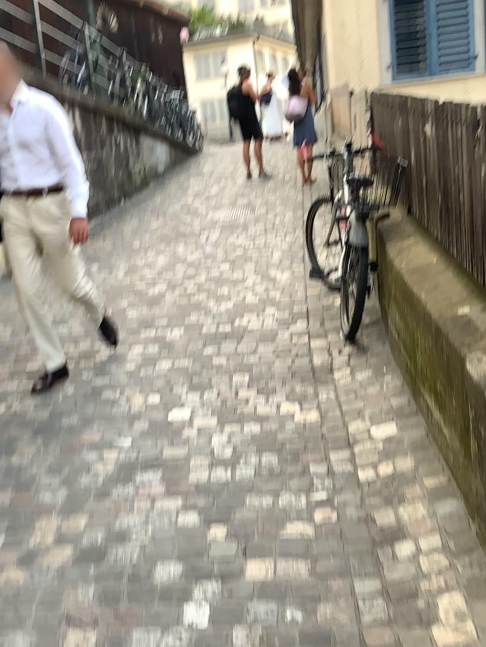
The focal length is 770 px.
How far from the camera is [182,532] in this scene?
103 inches

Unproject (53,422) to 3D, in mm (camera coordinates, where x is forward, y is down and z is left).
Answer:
(3610, 464, 890)

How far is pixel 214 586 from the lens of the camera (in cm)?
232

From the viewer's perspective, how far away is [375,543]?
244cm

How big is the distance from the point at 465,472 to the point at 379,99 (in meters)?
3.00

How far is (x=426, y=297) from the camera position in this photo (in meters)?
2.93

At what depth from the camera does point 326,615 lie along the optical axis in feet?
7.08

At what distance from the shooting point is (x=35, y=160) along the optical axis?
382cm

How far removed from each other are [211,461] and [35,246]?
1.60 meters

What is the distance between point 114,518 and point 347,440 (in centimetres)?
101

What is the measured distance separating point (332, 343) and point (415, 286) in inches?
48.6

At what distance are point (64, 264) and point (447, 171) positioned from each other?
6.69 feet

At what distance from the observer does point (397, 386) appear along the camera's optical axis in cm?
360

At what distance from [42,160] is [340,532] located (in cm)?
238

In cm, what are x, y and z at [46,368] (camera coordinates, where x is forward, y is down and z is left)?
(409, 24, 104)

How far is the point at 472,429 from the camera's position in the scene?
218cm

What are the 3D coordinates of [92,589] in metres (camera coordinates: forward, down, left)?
(2.35, 0.82, 0.46)

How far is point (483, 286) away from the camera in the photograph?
8.45ft
